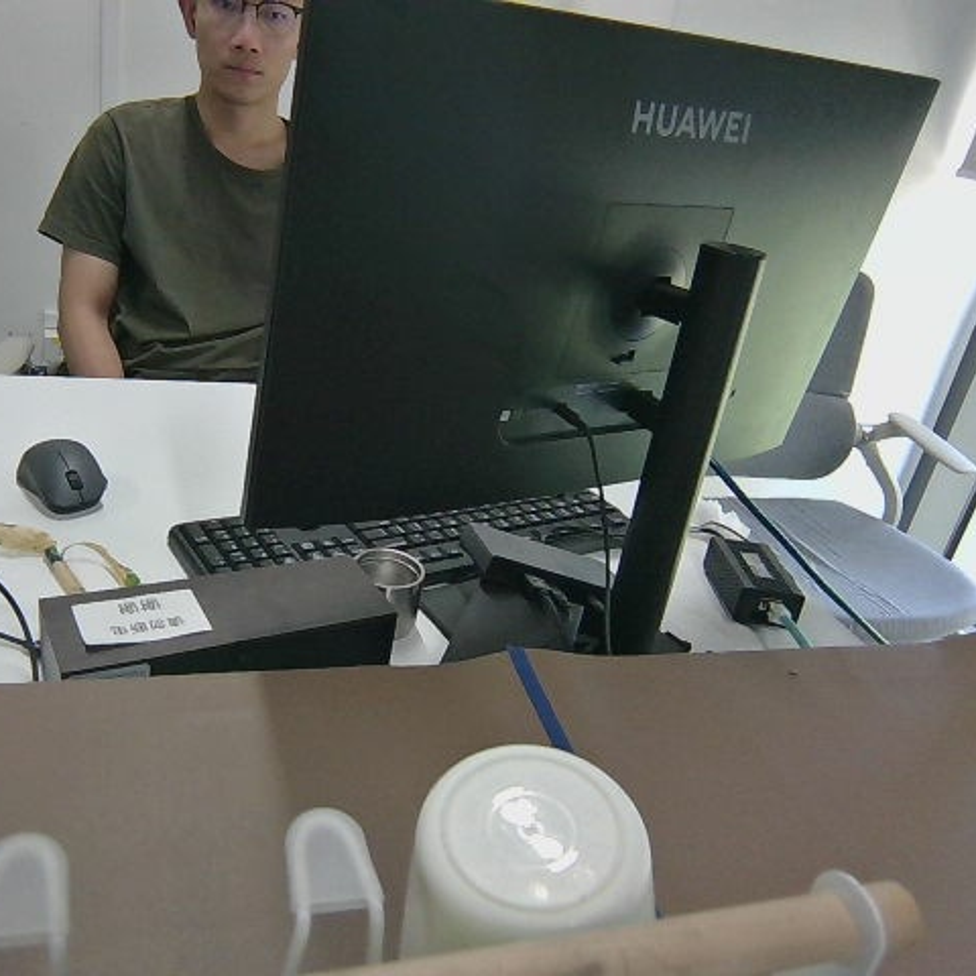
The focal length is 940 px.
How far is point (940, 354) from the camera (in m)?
2.162
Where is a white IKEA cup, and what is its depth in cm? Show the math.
Location: (531, 842)
Endpoints: (414, 858), (643, 824)
Size in the image = √((643 - 414)² + (858 - 824)²) = 232 px
Actual size ≈ 5.8 cm
Depth = focal length × actual size / size in the image = 940 × 5.8 / 232 = 23.5 cm
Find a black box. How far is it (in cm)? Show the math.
Location: (301, 615)
Endpoints: (42, 626), (391, 609)
Size in the image = √((391 - 42)² + (626 - 609)²) = 349 px
Actual size ≈ 23.0 cm
Depth = focal length × actual size / size in the image = 940 × 23.0 / 349 = 61.9 cm
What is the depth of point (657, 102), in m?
0.563
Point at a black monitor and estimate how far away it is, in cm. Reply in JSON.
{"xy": [509, 167], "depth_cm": 53.6}
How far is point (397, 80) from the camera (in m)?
0.481
